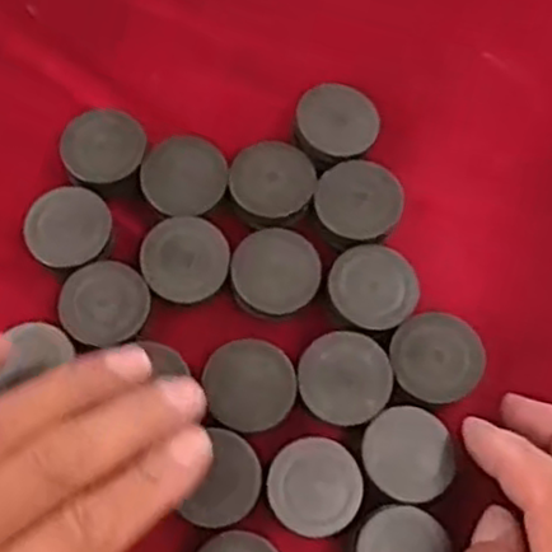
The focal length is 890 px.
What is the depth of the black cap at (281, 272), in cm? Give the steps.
Opposite edges: (229, 272), (322, 272)
Real size ≈ 3.4 cm
Size in pixels = 322 - 229 = 93 px
Depth = focal length × real size / size in pixels = 890 × 3.4 / 93 = 32.5 cm
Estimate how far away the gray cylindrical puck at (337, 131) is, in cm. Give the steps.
Opposite edges: (293, 126), (380, 126)
Real size ≈ 3.5 cm
Size in pixels = 380 - 293 = 87 px
Depth = focal length × real size / size in pixels = 890 × 3.5 / 87 = 35.8 cm
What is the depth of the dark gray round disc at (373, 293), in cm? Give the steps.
Opposite edges: (327, 287), (420, 288)
Real size ≈ 3.5 cm
Size in pixels = √((420 - 327)² + (288 - 287)²) = 93 px
Depth = focal length × real size / size in pixels = 890 × 3.5 / 93 = 33.5 cm
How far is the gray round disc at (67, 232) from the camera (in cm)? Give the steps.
Opposite edges: (23, 227), (112, 227)
Real size ≈ 3.4 cm
Size in pixels = 112 - 23 = 89 px
Depth = focal length × real size / size in pixels = 890 × 3.4 / 89 = 34.0 cm
